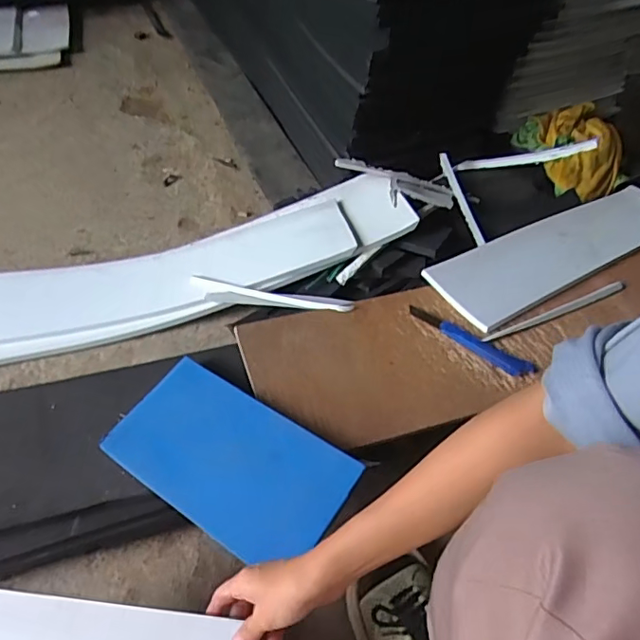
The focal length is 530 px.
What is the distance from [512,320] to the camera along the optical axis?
772mm

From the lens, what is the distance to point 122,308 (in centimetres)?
84.2

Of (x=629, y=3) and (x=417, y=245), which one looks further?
(x=629, y=3)

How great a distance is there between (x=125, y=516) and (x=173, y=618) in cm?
17.5

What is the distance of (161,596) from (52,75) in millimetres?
1356

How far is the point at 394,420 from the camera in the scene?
658mm

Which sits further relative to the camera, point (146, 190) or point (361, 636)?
point (146, 190)

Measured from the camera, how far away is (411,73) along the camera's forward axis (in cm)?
82.3

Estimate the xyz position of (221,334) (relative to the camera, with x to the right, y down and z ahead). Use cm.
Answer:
(-15.7, 2.3, 84.1)

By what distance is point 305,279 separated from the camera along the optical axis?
33.71 inches

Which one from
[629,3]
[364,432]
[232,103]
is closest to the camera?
[364,432]

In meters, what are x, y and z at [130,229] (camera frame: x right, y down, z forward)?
(-0.359, -0.170, 1.001)

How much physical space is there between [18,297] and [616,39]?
1205 mm

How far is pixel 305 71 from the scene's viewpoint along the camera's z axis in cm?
100.2

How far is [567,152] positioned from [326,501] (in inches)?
26.64

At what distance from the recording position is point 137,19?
5.295ft

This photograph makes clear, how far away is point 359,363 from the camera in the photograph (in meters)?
0.72

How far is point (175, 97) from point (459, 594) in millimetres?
1349

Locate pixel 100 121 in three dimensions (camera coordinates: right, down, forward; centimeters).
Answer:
(-50.9, -46.0, 122.9)

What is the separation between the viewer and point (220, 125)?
125.9 cm

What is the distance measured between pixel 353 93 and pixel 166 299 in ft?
1.44

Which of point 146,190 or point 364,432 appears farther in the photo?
point 146,190

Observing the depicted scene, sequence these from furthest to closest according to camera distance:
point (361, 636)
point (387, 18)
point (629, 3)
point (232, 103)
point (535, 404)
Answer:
point (232, 103) → point (629, 3) → point (387, 18) → point (361, 636) → point (535, 404)
